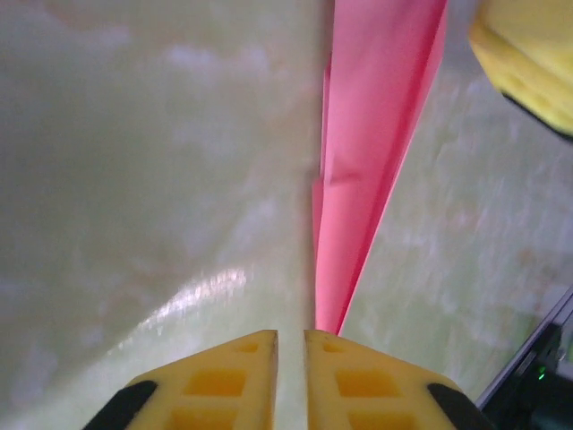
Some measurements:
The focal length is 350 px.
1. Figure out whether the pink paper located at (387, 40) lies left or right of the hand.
I'm going with right.
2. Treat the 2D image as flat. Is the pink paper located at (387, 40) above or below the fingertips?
In the 2D image, the pink paper located at (387, 40) is above the fingertips.
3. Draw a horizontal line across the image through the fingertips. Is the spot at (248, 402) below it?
Yes.
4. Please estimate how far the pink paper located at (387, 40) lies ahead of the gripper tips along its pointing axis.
Still 9.9 cm.
